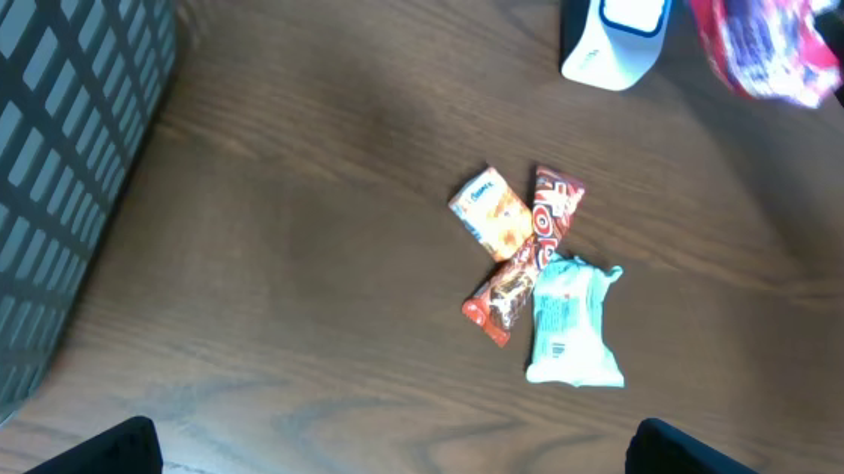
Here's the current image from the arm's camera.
Q: What's the z-distance of the packet at <491, 212> from the camera in m? Round it.
A: The camera is 0.46 m from the packet at <491, 212>.
Q: what's the side-to-side gap from the fingers to the packet at <491, 212>
(in m) Round it.
A: Around 0.09 m right.
